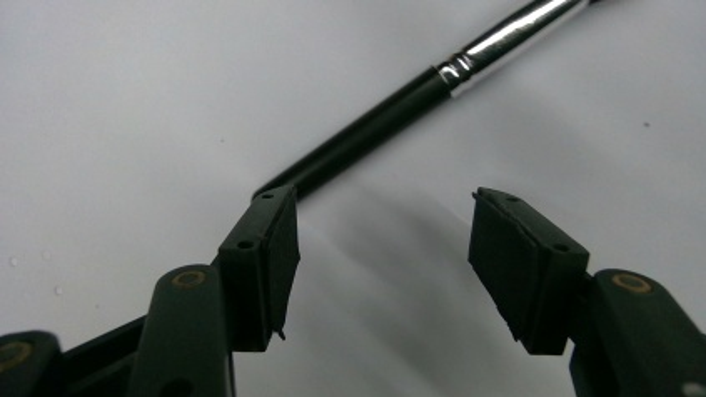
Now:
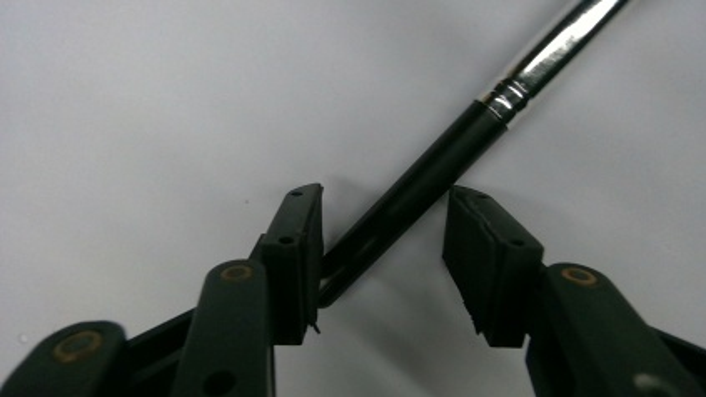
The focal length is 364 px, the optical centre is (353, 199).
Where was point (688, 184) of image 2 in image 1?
[607, 150]
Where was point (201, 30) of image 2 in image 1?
out of view
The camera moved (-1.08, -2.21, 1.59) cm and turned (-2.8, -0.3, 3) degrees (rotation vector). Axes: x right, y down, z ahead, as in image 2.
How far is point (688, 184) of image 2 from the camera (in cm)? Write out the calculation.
Same point in image 1: (607, 150)
Lens distortion: small
Corrected for the turn = (607, 150) rotated by (2.8, 0.3, -3) degrees = (609, 118)
Parallax in x = 609 - 688 = -79 px
Pixels from centre = 609 - 353 = 256 px
Depth = (focal length * move right - pixels from centre * move ahead) / parallax = (364 * (-1.08) - 256 * 1.59) / (-79) = (-393.12 - 407.04) / (-79) = -800.16 / (-79) = 10.1 cm
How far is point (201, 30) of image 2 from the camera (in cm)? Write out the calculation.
Same point in image 1: out of view, so can't triangulate
Depth by eye ≈ 11.3 cm
